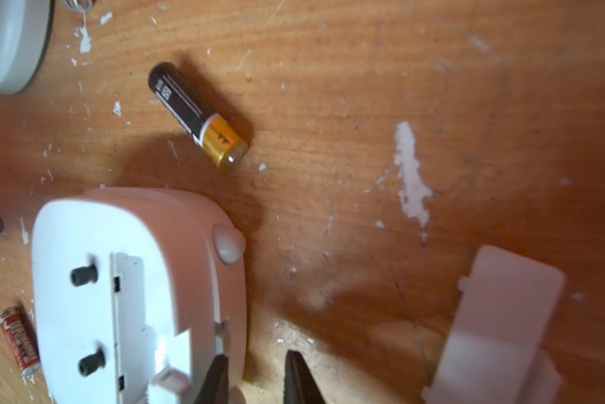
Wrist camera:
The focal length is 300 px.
<question>can u tell if the black-and-gold AA battery located at <212, 134> is left or right of gripper</question>
<answer>left</answer>
<question>To aim the TCP right at the black-and-gold AA battery located at <212, 134>, is that up or down in the image?</question>
<answer>up</answer>
<question>How far across, left or right, is the red battery located at <11, 321> from the jaws?</question>
<answer>186 mm left</answer>
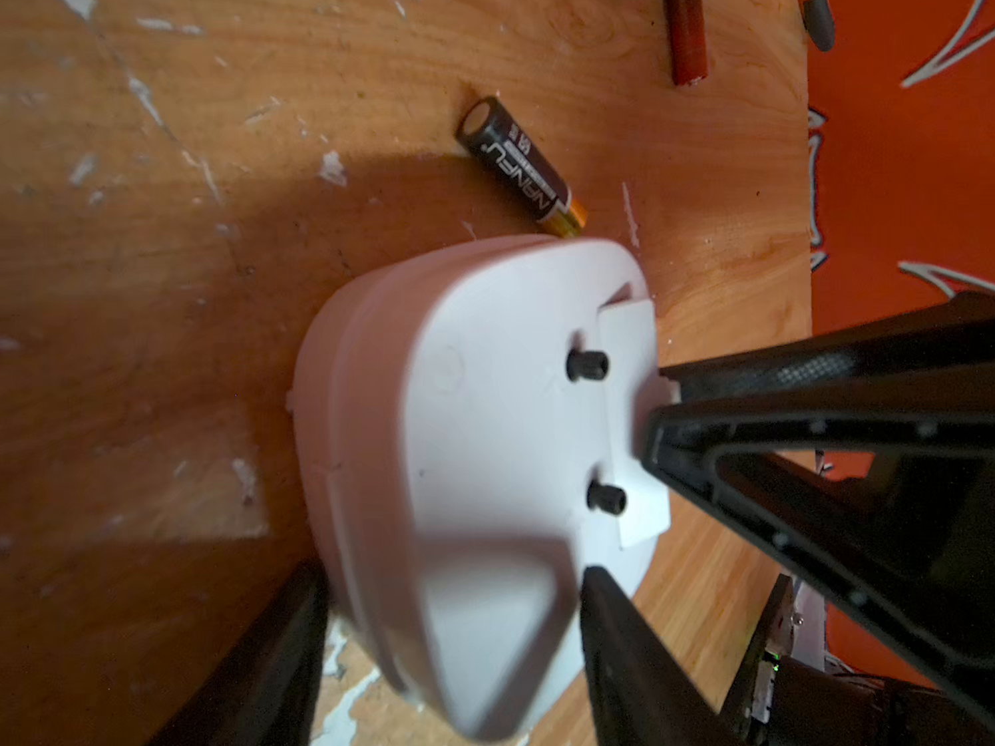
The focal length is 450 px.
<question>To aim the TCP right at the black-and-gold AA battery, is that up or down in the image?</question>
<answer>up</answer>
<question>How far across, left or right, is the black-and-gold AA battery from the jaws?</question>
<answer>9 mm right</answer>
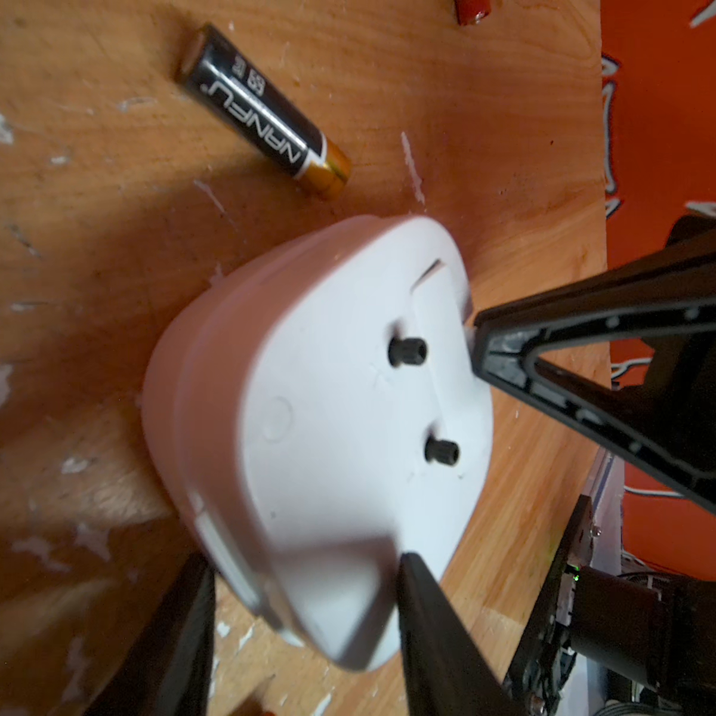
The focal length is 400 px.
<question>To aim the TCP right at the black-and-gold AA battery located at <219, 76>, is that up or down in the image?</question>
<answer>up</answer>
<question>How far across, left or right, is the black-and-gold AA battery from the jaws?</question>
<answer>21 mm left</answer>
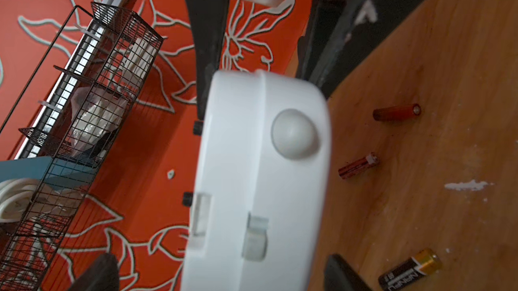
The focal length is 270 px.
<question>How far across, left or right, is the black-and-gold AA battery located at <423, 263> from the jaws?</question>
<answer>149 mm right</answer>
